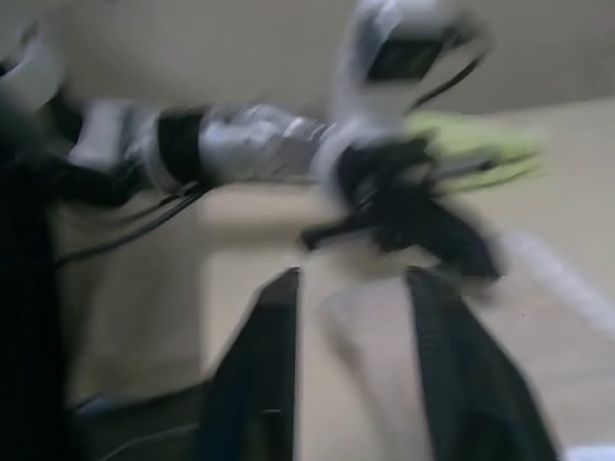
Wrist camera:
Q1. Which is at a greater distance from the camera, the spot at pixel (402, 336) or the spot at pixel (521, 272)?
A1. Probably the spot at pixel (521, 272).

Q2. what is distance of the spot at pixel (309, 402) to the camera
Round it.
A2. 26 cm from the camera.

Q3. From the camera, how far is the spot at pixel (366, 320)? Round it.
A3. Roughly 31 cm.

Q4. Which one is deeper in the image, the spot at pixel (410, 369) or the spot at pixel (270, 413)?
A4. the spot at pixel (410, 369)

